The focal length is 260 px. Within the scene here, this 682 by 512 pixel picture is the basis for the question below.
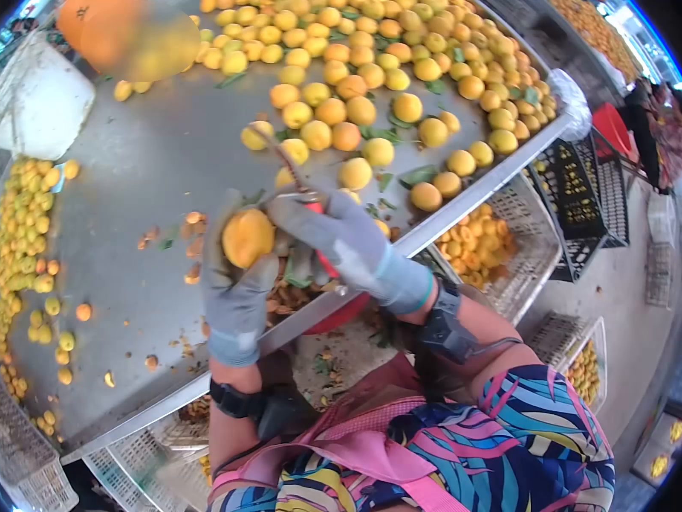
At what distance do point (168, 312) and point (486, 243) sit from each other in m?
0.776

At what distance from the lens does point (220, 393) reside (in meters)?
0.228

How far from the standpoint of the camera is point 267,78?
0.403 m

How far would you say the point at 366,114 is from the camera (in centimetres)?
36.0

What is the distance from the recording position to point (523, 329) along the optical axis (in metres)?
0.765

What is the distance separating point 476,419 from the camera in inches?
8.22

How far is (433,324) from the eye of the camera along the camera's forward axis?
21.2 centimetres

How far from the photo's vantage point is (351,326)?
755mm

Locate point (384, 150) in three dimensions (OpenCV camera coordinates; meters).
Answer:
(0.064, -0.151, 0.353)

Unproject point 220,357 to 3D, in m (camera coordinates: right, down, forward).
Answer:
(-0.118, 0.100, 0.227)

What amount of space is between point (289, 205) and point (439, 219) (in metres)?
0.224

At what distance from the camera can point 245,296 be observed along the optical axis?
0.696 feet

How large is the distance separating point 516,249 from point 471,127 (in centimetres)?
50.9

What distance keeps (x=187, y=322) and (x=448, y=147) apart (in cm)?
52.1

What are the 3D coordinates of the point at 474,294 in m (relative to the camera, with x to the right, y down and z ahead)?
(0.203, 0.057, 0.359)

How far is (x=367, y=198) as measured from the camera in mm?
383

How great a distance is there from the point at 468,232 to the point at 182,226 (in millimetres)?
677

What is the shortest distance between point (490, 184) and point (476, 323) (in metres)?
0.218

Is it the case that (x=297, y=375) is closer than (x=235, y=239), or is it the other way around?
(x=235, y=239)
